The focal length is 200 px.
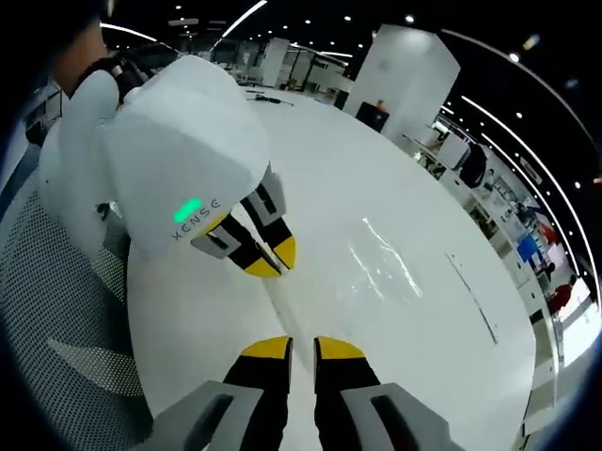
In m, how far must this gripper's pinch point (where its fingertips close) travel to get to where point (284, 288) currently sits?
0.093

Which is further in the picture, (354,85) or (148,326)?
(354,85)

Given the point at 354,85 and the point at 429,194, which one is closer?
the point at 429,194

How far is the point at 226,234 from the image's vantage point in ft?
0.438

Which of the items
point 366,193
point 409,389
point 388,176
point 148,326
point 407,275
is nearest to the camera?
point 148,326

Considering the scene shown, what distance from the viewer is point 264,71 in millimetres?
3617

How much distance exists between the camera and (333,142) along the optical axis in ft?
1.994

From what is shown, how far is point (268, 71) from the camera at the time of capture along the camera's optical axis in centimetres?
364.4

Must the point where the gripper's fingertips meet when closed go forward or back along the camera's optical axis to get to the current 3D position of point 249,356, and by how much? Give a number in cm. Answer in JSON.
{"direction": "back", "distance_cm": 5.2}

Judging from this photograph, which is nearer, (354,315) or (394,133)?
(354,315)

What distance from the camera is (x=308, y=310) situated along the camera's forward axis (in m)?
0.207

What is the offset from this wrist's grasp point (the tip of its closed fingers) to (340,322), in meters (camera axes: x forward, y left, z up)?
(0.080, -0.032, -0.039)

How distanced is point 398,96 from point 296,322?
2675 millimetres

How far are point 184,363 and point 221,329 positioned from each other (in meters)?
0.052

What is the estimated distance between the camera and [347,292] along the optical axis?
0.237 metres

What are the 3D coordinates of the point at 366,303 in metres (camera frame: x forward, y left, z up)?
(0.234, -0.082, -0.083)

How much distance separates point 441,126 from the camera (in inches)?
136.94

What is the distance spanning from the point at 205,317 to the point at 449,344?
0.350m

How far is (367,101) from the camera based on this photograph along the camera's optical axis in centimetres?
208.5

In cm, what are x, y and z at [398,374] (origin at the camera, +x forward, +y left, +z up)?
(17.7, -11.6, -16.3)

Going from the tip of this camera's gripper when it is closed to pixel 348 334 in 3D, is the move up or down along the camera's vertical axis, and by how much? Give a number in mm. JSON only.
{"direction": "down", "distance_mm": 52}

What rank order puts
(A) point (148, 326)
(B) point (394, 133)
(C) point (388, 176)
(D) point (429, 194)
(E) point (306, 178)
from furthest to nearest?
(B) point (394, 133) → (D) point (429, 194) → (C) point (388, 176) → (E) point (306, 178) → (A) point (148, 326)

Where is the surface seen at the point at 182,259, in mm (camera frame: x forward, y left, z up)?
(196, 135, -23)

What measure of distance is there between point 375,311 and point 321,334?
0.084m

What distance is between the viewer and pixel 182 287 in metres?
0.176

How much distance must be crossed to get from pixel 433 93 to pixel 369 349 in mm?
3090

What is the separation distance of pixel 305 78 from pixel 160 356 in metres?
5.767
